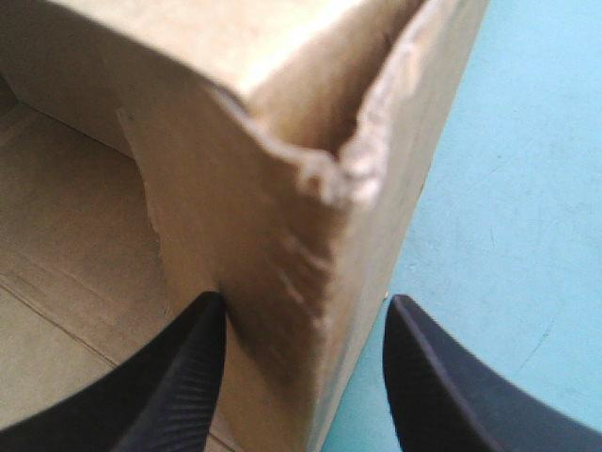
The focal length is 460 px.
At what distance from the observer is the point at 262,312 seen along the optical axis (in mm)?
110

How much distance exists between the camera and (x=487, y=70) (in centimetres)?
31.1

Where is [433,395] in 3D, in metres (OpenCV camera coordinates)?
(0.024, 0.034, 0.083)

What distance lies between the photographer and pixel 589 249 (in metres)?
0.243

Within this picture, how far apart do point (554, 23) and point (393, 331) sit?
31.5 cm

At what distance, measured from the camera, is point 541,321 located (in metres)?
0.225

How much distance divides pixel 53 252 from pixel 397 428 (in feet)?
0.704

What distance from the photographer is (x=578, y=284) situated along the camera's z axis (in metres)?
0.234

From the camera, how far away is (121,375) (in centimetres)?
8.0

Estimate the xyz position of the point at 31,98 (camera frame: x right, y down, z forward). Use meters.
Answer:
(-0.166, -0.065, 0.290)

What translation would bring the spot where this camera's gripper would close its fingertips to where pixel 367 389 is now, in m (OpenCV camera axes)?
(0.029, 0.052, 0.089)

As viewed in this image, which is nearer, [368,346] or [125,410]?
[125,410]

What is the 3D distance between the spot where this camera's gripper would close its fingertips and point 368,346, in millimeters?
110

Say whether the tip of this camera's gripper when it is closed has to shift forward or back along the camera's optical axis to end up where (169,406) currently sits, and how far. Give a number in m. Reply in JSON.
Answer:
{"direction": "back", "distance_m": 0.046}

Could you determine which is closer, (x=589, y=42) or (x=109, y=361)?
(x=109, y=361)

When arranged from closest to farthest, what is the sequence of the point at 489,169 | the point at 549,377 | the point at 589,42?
1. the point at 549,377
2. the point at 489,169
3. the point at 589,42

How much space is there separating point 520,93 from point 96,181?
26.8 cm

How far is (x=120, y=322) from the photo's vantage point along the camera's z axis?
231 mm

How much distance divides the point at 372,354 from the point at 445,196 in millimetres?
99

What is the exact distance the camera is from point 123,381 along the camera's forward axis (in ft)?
0.254

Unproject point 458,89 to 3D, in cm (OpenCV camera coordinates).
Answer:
(10.3, -7.4, 30.4)

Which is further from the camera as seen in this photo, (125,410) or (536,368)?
(536,368)

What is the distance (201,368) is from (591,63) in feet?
1.072

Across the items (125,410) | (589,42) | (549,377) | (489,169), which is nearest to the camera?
(125,410)

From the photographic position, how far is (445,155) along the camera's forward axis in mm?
277

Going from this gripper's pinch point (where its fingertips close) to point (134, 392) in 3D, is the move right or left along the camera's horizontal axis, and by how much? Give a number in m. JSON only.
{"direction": "left", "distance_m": 0.027}

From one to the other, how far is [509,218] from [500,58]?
0.125 m
